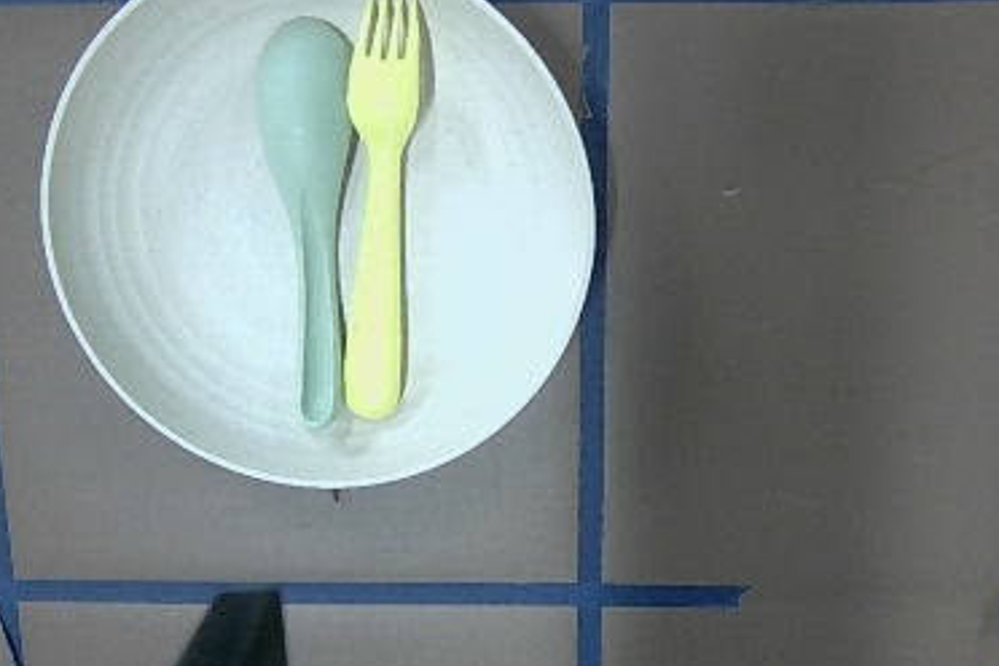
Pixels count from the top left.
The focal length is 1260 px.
**to point at the fork how must the gripper move in left right and up down
A rough figure will do.**
Roughly 9 centimetres left and 1 centimetre up.

**How far ahead of the fingertips, in the direction they point, is the plate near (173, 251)? A rough figure will do.**
32 centimetres more.

**How far past the fingertips, in the pointing direction, is the fork? A rough figure will do.**
31 centimetres in the pointing direction.

